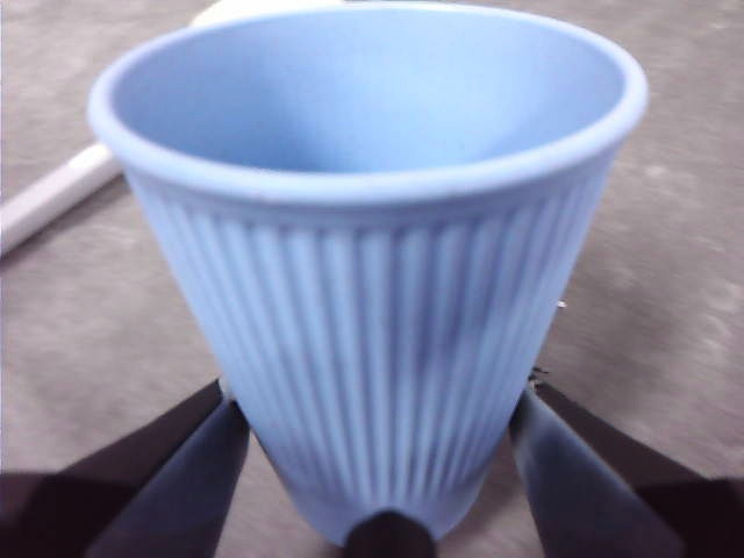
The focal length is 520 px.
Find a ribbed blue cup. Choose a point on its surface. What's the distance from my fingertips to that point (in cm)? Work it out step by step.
Where the fingertips would meet: at (380, 378), depth ~ 13.4 cm
Ribbed blue cup: at (367, 180), depth ~ 5.1 cm
Forward = object depth - fingertip depth = 5.1 - 13.4 = -8.3 cm
Right of the fingertips ~ -0.1 cm
Down from the fingertips ~ -3.5 cm
Straight-line distance = sqrt(forward**2 + right**2 + down**2) = sqrt((-8.3)**2 + (-0.1)**2 + (-3.5)**2) = 9.0 cm
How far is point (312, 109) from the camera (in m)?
0.11
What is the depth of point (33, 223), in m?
0.23
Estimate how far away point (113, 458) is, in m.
0.08
